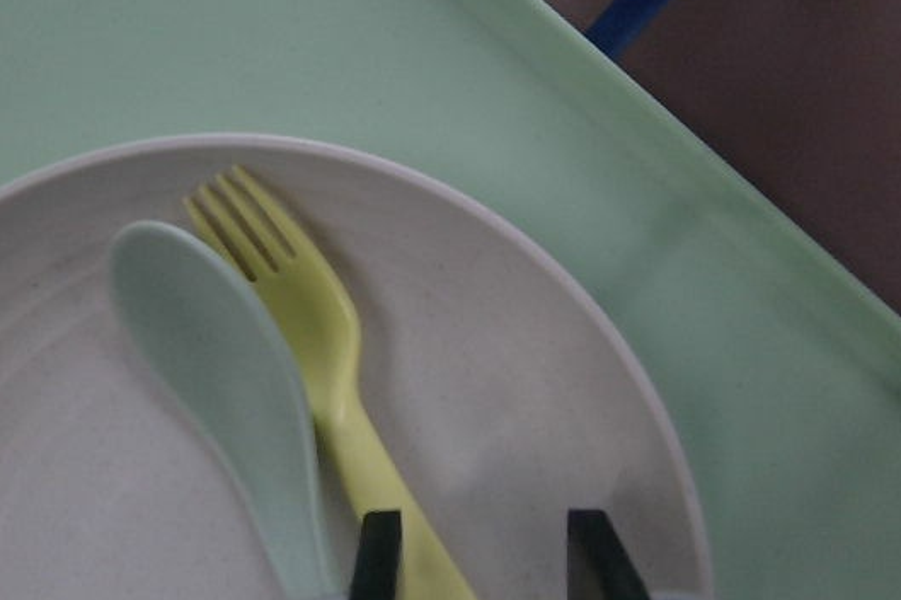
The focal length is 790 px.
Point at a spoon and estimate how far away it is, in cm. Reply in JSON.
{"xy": [205, 331], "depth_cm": 17.9}
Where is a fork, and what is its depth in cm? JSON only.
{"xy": [235, 213], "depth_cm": 18.2}
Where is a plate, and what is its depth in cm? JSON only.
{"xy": [65, 527], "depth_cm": 18.7}
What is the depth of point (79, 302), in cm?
18.8
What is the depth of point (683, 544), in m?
0.174
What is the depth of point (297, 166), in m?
0.177
